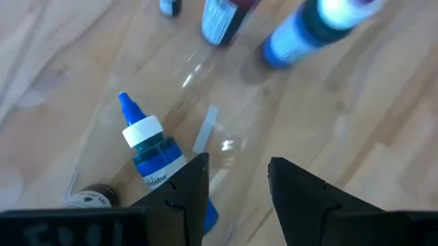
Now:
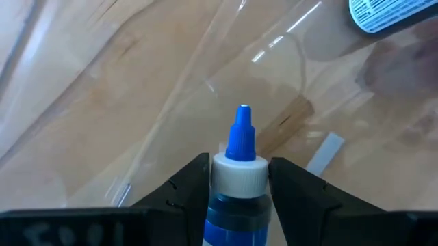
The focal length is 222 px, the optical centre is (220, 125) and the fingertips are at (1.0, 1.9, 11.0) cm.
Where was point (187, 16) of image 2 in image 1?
[102, 46]
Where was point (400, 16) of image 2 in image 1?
[224, 29]
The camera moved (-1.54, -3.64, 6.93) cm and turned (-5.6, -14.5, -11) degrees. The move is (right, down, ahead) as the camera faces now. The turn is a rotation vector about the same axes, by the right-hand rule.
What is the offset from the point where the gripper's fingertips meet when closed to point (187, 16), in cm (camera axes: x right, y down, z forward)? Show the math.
Match in image 1: (102, 46)
Lens distortion: small
Corrected for the turn = (102, 46) rotated by (5.6, 14.5, 11) degrees = (181, 14)
Shift in x = 181 - 187 = -6 px, too small to triangulate
Depth by eye: about 12.0 cm
Right of the camera = (x - centre x) * depth / focal length = (187 - 220) * 12.0 / 222 = -1.8 cm
Down from the camera = (y - centre y) * depth / focal length = (16 - 125) * 12.0 / 222 = -5.9 cm
From the fingertips = (right, down, depth) - fingertips = (-1.8, -5.9, 12.0) - (1.0, 1.9, 11.0) = (-2.8, -7.8, 1.0) cm
If I closed now, would that point be between the fingertips? no
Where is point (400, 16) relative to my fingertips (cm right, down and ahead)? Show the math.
Match in image 1: (224, 29)
Lens distortion: small
Corrected for the turn = (224, 29) rotated by (5.6, 14.5, 11) degrees = (306, 5)
Shift in x = 306 - 400 = -94 px
Pixels from centre = 306 - 220 = 86 px
Depth = (focal length * move right - pixels from centre * move ahead) / shift = (222 * (-1.54) - 86 * 6.93) / (-94) = (-341.88 - 595.98) / (-94) = -937.86 / (-94) = 10.0 cm
Right of the camera = (x - centre x) * depth / focal length = (400 - 220) * 10.0 / 222 = 8.1 cm
Down from the camera = (y - centre y) * depth / focal length = (16 - 125) * 10.0 / 222 = -4.9 cm
From the fingertips = (right, down, depth) - fingertips = (8.1, -4.9, 10.0) - (1.0, 1.9, 11.0) = (7.1, -6.8, -1.0) cm
If I closed now, would that point be between the fingertips? no
